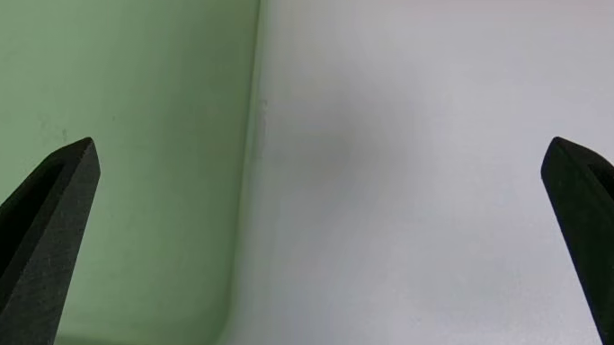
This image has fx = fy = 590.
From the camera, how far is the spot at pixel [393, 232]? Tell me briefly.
That's 29.2 cm.
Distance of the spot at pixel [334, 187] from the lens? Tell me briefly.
Roughly 29.8 cm.
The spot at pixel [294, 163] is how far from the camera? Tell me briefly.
Looks like 30.2 cm.
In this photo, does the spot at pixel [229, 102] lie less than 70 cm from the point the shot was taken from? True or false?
True
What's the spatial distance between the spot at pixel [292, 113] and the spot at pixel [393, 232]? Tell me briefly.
8.0 cm
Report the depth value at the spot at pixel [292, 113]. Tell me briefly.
Its depth is about 30.6 cm.
